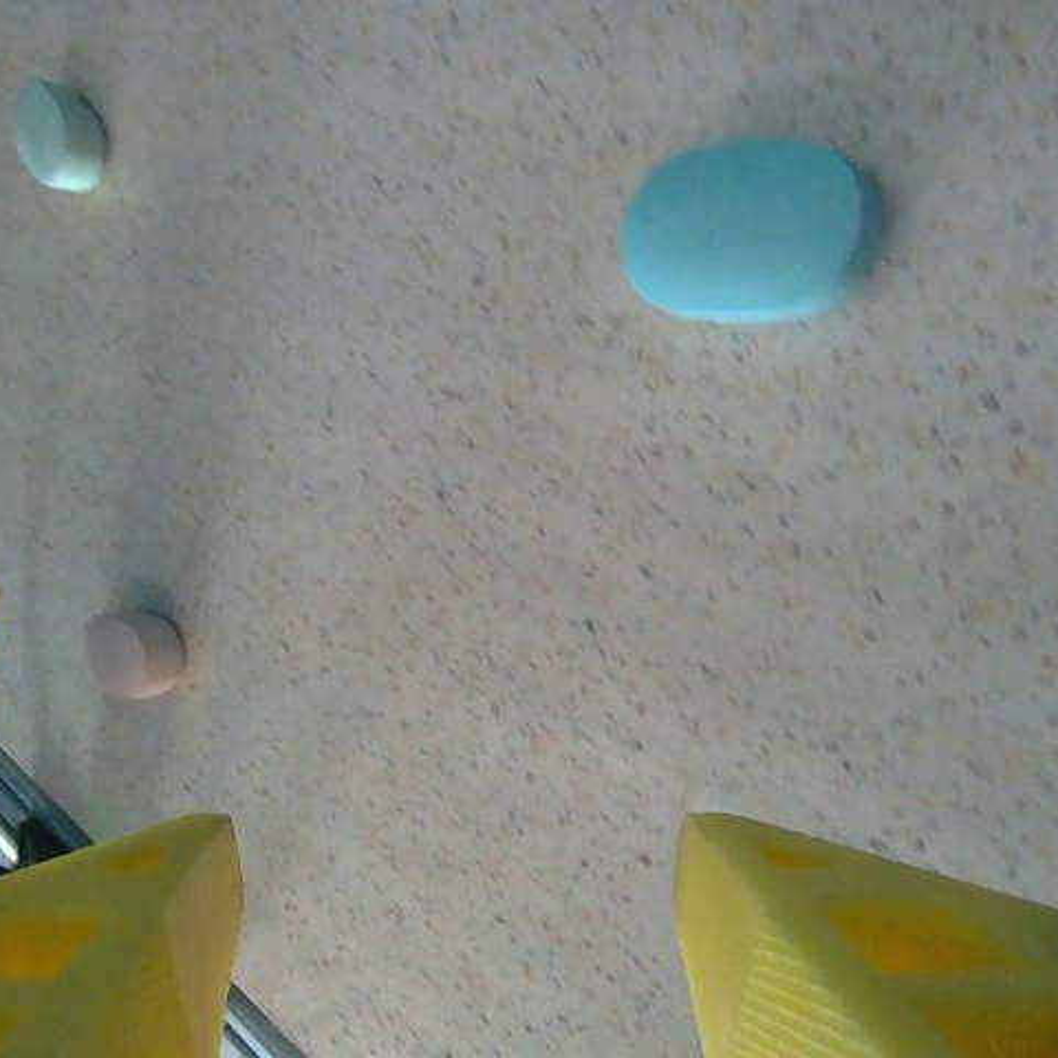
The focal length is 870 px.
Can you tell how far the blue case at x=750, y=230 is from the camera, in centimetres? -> 19.8
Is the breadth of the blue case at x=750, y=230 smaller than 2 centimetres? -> no
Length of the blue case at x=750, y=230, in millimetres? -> 60
